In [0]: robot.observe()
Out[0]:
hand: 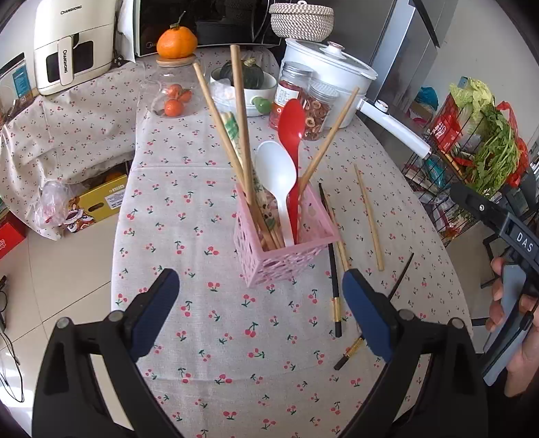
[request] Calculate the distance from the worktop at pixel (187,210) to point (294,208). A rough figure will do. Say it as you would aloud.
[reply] fifteen centimetres
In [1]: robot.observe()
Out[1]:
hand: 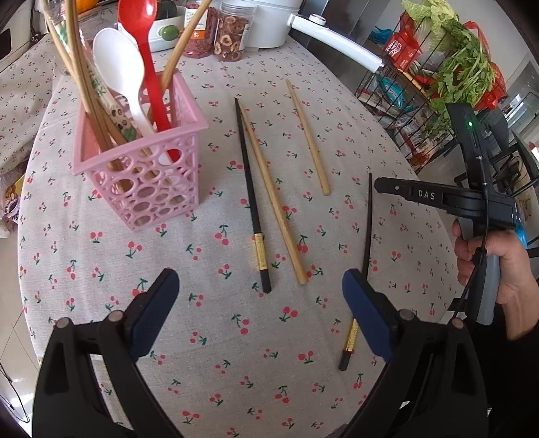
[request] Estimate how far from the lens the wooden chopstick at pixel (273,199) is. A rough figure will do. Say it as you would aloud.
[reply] twenty centimetres
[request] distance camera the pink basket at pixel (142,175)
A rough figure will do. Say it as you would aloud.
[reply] eleven centimetres
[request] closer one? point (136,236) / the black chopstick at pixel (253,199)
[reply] point (136,236)
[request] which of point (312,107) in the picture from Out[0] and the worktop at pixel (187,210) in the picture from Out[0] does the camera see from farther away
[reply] point (312,107) in the picture from Out[0]
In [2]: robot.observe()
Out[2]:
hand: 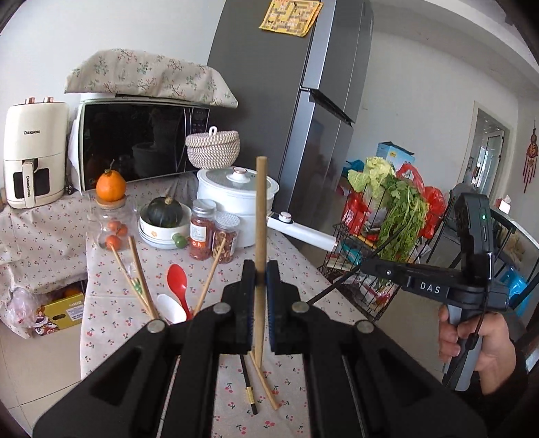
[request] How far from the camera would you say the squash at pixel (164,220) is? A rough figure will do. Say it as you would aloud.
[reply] forty-eight centimetres
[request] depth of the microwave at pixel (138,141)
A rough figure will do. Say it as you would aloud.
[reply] fifty centimetres
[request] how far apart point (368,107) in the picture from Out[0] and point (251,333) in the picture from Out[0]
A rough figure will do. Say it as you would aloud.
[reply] fifty centimetres
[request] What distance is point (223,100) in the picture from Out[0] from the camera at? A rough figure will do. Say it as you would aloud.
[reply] thirty-seven centimetres
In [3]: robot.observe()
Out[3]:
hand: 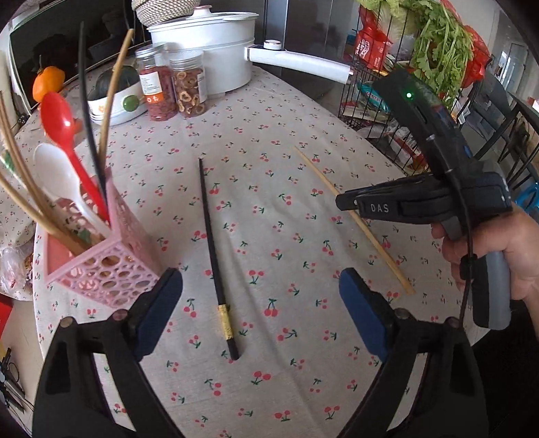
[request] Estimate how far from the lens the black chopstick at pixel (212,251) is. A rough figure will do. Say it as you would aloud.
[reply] twenty centimetres
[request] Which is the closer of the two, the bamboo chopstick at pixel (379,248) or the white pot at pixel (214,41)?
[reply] the bamboo chopstick
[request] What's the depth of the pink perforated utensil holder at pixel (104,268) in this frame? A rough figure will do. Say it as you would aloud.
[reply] eleven centimetres
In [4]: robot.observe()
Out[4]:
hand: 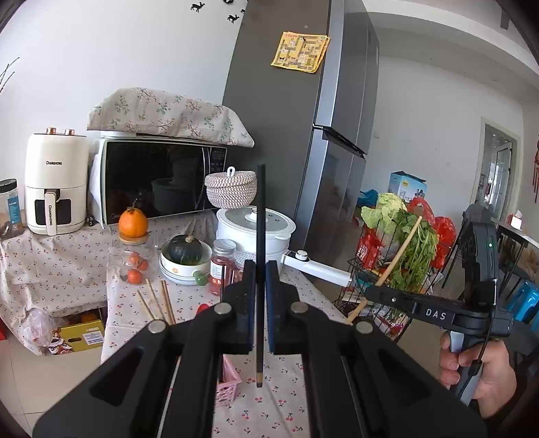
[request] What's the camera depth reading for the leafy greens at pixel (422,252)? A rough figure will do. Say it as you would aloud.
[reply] forty-one centimetres
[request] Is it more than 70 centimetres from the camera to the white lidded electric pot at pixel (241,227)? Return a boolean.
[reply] false
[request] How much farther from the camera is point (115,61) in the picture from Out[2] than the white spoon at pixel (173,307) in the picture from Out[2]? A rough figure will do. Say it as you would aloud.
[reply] six centimetres
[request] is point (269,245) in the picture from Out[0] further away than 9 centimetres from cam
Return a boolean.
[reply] true
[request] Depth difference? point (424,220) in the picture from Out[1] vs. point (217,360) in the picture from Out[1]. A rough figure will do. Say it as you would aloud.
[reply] thirteen centimetres
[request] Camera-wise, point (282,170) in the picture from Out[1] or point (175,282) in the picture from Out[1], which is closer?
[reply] point (175,282) in the picture from Out[1]
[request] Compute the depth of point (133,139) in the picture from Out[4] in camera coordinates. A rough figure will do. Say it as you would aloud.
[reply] forty-seven centimetres
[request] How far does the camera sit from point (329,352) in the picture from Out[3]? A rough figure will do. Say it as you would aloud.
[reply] sixteen centimetres
